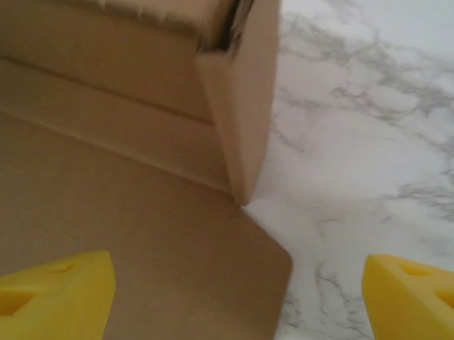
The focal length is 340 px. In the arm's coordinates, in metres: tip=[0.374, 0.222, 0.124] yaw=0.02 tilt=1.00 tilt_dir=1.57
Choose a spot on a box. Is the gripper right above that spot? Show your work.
Box: at (241, 117)
Going straight down, the gripper lands at: (234, 313)
Gap right in the picture ≈ 0.001 m
Gap up in the picture ≈ 0.048 m
Picture right, in the arm's axes = (cos(yaw), sin(yaw)) = (cos(0.02), sin(0.02)) = (1.000, 0.020)
Picture up, in the arm's axes = (-sin(yaw), cos(yaw)) = (-0.020, 1.000)
Move = gap right × picture right + gap up × picture up = 0.001 × (1.000, 0.020) + 0.048 × (-0.020, 1.000) = (0.000, 0.048) m
New position = tip + move = (0.374, 0.222) + (0.000, 0.048) = (0.374, 0.270) m
Length of the move = √(0.000² + 0.048²) = 0.048 m
Lined up (within 0.02 m)? 0.048 ≥ 0.02, so no
